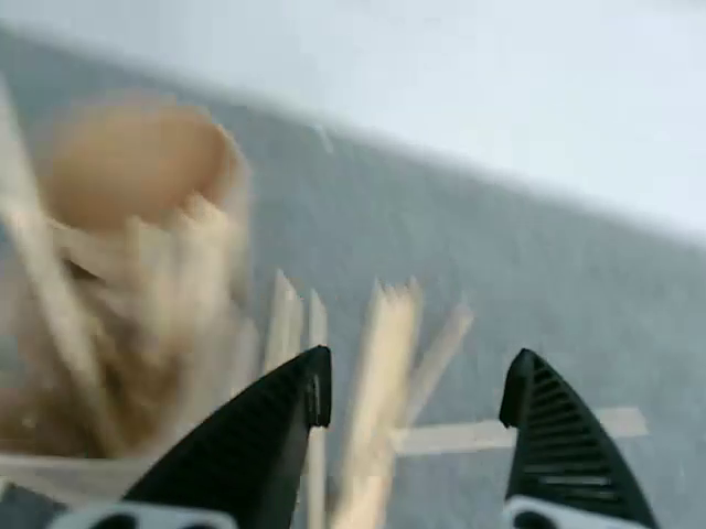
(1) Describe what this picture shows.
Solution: A gripper's two fingers are near some pale, thin wooden-looking pieces on a grey surface, with a blurry brownish round object and more pale pieces on the left.
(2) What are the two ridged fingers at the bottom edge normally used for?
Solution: Gripping and holding objects
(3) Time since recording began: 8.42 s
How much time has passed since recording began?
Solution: 8.42 seconds have passed since recording began.
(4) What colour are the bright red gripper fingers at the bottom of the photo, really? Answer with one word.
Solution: Black
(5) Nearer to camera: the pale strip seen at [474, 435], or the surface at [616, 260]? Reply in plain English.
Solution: Between the pale strip seen at [474, 435] and the surface at [616, 260], the one more in the foreground is the pale strip seen at [474, 435].
